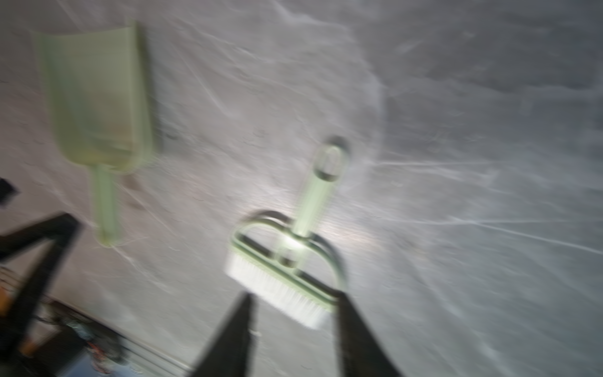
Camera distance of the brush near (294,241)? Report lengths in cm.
17.5 cm

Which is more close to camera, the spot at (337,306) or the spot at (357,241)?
the spot at (337,306)

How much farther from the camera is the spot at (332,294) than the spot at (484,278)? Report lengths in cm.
4.8 cm

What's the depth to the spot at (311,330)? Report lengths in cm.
21.3 cm

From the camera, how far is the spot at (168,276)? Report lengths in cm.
26.6 cm

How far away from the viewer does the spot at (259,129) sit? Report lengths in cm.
16.4 cm

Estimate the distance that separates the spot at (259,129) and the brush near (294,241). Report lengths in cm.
8.9 cm

